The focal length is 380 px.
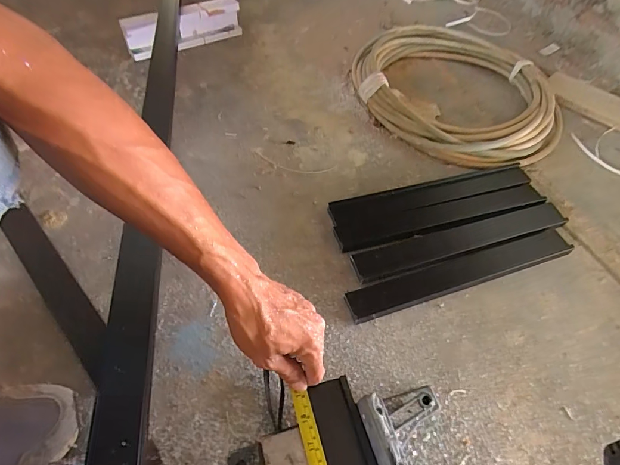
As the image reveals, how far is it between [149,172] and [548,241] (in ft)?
2.00

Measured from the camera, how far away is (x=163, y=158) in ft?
0.96

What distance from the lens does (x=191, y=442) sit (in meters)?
0.44

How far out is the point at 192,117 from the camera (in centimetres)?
80.3

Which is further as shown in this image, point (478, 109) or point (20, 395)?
point (478, 109)

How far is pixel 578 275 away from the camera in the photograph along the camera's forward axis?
594 millimetres

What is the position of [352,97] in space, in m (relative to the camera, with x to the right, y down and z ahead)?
(0.089, -0.287, 0.806)

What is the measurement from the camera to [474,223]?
62.0 cm

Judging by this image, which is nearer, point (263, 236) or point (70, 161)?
point (70, 161)

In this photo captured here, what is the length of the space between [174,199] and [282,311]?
0.463 ft

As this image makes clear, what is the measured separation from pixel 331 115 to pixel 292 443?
61.3 cm

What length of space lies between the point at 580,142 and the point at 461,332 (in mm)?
512

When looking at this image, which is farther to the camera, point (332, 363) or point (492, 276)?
point (492, 276)

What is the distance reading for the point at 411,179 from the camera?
0.69m

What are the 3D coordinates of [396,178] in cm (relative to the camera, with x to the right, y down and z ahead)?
(15.6, -9.8, 68.8)

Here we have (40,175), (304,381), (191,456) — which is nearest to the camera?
(304,381)

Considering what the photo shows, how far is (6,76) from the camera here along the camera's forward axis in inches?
8.82

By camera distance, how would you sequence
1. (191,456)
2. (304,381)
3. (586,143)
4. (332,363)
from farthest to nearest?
(586,143), (332,363), (191,456), (304,381)

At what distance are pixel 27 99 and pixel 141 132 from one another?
0.07m

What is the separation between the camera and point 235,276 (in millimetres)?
333

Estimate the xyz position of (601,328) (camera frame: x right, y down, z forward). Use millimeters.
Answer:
(420, 138, 546)

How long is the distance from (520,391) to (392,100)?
547 millimetres

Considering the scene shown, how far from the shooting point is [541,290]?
0.58m
